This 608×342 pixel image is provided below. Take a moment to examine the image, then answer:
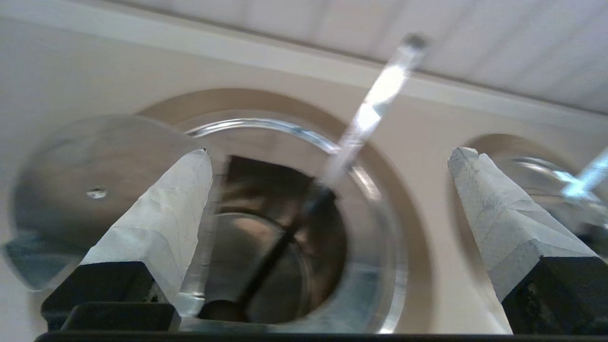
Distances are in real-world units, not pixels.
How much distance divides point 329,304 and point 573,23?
17.87 inches

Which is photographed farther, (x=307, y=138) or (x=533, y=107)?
(x=533, y=107)

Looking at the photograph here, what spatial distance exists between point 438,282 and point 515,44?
1.087 feet

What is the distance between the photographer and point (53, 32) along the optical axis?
30.0 cm

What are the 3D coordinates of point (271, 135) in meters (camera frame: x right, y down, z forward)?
(-0.034, -0.041, 0.317)

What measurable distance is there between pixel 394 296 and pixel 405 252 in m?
0.047

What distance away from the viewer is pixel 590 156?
0.487m

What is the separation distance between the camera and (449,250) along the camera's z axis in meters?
0.325

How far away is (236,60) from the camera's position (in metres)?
0.359

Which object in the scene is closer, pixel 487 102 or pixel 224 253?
pixel 224 253

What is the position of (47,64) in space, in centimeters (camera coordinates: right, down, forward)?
(-23.6, -10.1, 28.0)

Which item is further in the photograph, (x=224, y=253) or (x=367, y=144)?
(x=367, y=144)

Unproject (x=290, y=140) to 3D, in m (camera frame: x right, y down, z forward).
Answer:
(-0.015, -0.036, 0.323)

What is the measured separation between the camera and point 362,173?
33.1 centimetres

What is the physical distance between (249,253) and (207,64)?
21.7cm

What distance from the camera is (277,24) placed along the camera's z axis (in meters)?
0.348

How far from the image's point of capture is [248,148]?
0.990 ft

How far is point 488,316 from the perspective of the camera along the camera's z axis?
0.984 ft

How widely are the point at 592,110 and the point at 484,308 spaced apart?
1.505 ft

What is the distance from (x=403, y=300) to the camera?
27.6 centimetres

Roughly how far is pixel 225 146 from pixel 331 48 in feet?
0.623
